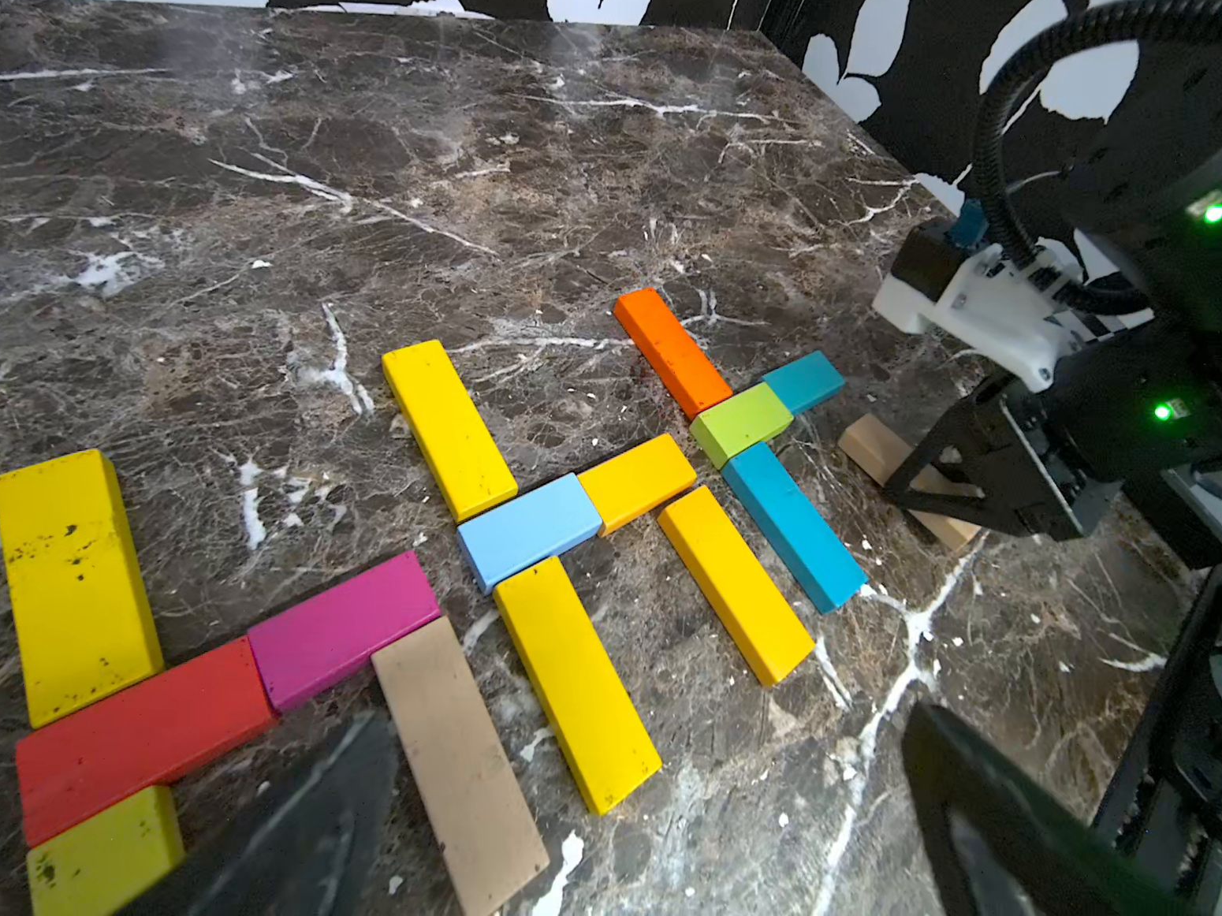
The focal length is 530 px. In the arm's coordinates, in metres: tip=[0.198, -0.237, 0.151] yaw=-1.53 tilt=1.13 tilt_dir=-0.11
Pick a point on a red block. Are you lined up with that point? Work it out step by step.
Red block: at (177, 720)
Going straight down, the gripper lands at: (531, 792)
Offset right in the image ≈ -0.118 m
Offset up in the image ≈ 0.015 m
Image right, in the arm's axes = (cos(yaw), sin(yaw)) = (cos(-1.53), sin(-1.53)) = (0.041, -0.999)
Image up, in the arm's axes = (-sin(yaw), cos(yaw)) = (0.999, 0.041)
Move = offset right × image right + offset up × image up = -0.118 × (0.041, -0.999) + 0.015 × (0.999, 0.041) = (0.010, 0.118) m
Target = tip + move = (0.198, -0.237) + (0.010, 0.118) = (0.208, -0.119) m
Distance to move = √(0.010² + 0.118²) = 0.118 m
Lined up (within 0.02 m)? 0.118 ≥ 0.02, so no
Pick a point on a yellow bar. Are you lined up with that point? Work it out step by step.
Yellow bar: at (583, 694)
Going straight down, the gripper lands at: (531, 792)
Offset right in the image ≈ 0.014 m
Offset up in the image ≈ 0.030 m
Image right, in the arm's axes = (cos(yaw), sin(yaw)) = (cos(-1.53), sin(-1.53)) = (0.041, -0.999)
Image up, in the arm's axes = (-sin(yaw), cos(yaw)) = (0.999, 0.041)
Move = offset right × image right + offset up × image up = 0.014 × (0.041, -0.999) + 0.030 × (0.999, 0.041) = (0.031, -0.013) m
Target = tip + move = (0.198, -0.237) + (0.031, -0.013) = (0.229, -0.250) m
Distance to move = √(0.031² + (-0.013)²) = 0.034 m
Lined up (within 0.02 m)? 0.034 ≥ 0.02, so no
